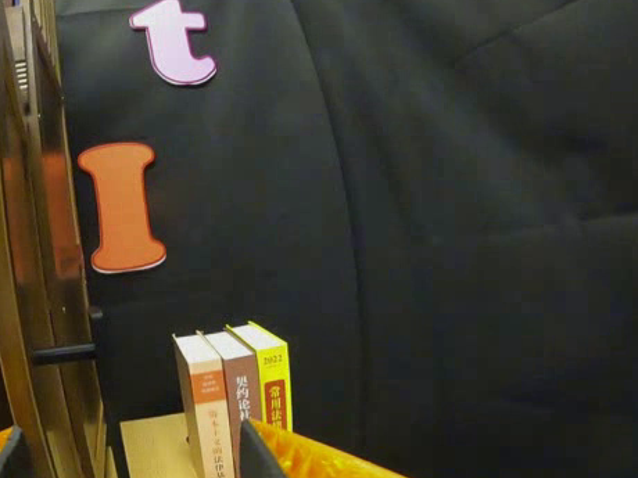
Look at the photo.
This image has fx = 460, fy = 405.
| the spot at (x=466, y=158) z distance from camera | 70.6 cm |
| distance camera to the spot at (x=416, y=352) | 81.6 cm |
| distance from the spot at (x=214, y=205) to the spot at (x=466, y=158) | 47.8 cm |
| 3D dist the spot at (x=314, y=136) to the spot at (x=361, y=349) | 50.5 cm |
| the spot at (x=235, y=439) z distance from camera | 44.1 cm |
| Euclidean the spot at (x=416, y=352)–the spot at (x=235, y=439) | 46.4 cm |
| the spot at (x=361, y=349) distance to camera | 92.3 cm |
